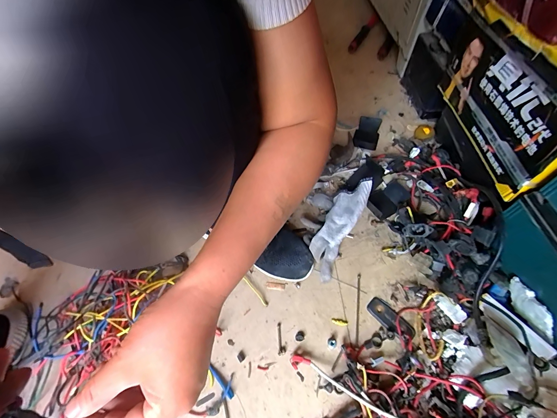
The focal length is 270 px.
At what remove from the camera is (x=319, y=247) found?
19.37 inches

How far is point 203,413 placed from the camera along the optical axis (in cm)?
40.2

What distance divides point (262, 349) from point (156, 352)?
0.969 feet

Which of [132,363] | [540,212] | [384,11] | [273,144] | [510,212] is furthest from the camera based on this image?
[384,11]

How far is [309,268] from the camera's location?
0.488 meters

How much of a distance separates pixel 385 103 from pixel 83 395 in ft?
2.647

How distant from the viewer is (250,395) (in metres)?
0.415

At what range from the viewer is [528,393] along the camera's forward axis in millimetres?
367

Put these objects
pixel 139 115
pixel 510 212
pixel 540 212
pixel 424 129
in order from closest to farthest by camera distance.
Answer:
pixel 139 115, pixel 540 212, pixel 510 212, pixel 424 129

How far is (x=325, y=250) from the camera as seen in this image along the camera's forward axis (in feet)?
1.612

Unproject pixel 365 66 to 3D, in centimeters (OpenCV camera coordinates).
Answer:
(27.0, -44.1, 83.8)

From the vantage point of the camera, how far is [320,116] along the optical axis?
26.7 centimetres

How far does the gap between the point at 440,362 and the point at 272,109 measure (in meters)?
0.442

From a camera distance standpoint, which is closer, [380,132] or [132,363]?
[132,363]

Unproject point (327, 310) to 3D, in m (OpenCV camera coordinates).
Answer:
(0.086, 0.177, 0.471)

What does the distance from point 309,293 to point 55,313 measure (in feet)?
1.483

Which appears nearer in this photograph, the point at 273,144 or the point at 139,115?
the point at 273,144

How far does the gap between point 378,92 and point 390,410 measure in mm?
722

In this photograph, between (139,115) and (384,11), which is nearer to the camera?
(139,115)

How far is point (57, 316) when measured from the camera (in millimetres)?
478

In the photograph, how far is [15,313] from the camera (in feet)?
1.553

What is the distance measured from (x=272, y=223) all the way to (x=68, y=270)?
1.682 ft

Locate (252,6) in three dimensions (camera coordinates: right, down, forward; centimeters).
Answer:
(-1.7, -13.2, 17.7)
